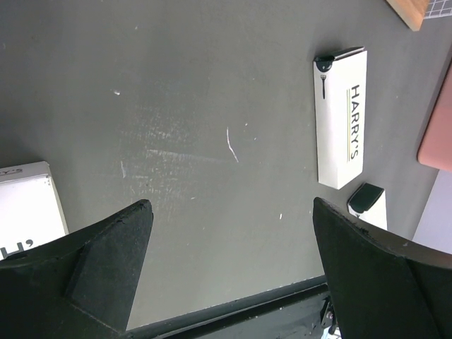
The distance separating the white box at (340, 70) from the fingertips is nine inches.
